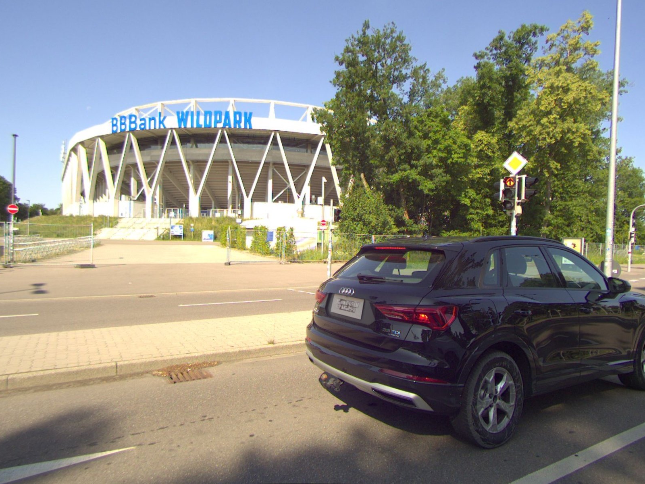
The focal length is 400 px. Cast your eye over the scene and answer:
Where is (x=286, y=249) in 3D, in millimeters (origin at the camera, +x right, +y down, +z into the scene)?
(-2543, 532, 27934)

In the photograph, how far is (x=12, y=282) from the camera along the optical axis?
12654 mm

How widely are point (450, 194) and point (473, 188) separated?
8.79 feet

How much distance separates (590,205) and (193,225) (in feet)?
181

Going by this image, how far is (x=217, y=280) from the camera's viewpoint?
605 inches

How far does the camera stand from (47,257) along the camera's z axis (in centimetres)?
2159

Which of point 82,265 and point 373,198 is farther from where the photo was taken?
point 373,198

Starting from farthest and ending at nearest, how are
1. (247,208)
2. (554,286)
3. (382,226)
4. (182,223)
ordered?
(247,208) > (182,223) > (382,226) > (554,286)

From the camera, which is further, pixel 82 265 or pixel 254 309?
pixel 82 265

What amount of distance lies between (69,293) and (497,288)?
1201cm

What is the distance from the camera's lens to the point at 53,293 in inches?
442

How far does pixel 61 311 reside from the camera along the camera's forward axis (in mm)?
8239

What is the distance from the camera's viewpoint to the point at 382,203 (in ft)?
109

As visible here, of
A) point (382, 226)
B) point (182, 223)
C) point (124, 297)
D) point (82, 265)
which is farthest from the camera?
point (182, 223)

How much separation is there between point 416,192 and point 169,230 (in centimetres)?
4072

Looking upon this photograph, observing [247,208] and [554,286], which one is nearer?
[554,286]

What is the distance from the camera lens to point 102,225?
64727mm

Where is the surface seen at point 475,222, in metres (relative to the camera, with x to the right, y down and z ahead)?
(14.52, -1.76, 38.64)

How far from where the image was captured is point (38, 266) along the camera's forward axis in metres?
17.0

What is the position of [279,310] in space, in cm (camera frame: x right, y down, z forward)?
(-87, 131, 786)

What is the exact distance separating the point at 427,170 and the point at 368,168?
255 inches

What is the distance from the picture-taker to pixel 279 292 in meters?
12.5

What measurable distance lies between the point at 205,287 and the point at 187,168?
6815cm
